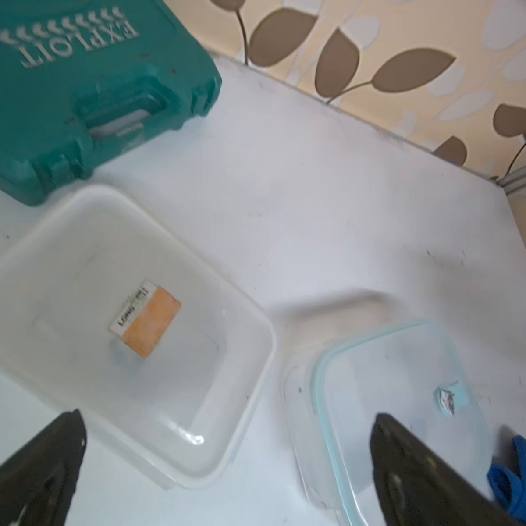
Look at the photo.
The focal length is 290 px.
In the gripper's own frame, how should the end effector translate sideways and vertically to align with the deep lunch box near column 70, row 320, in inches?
Left 5.0 in and down 2.3 in.

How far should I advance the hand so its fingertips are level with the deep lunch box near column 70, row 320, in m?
Approximately 0.129 m.

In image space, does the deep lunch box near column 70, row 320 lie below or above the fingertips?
Above.

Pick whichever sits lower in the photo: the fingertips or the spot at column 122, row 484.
The spot at column 122, row 484.

